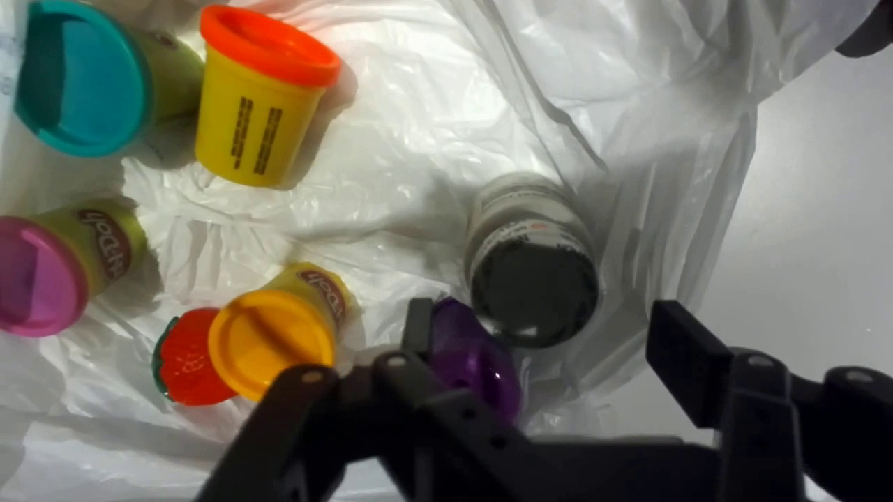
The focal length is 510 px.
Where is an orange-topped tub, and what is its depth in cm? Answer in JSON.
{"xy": [272, 341], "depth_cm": 20.6}
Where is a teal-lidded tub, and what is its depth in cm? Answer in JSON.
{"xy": [84, 84], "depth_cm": 17.5}
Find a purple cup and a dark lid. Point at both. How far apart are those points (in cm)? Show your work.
Purple cup: at (481, 363), depth ~ 19.5 cm
Dark lid: at (534, 293), depth ~ 15.6 cm
Offset across the image ~ 3.3 cm
Depth offset = 19.5 - 15.6 = 3.9 cm
Distance = sqrt(offset across the image**2 + depth offset**2) = sqrt(3.3**2 + 3.9**2) = 5.1 cm
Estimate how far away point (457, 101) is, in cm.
21.2
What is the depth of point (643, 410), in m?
0.27
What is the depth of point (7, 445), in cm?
21.5
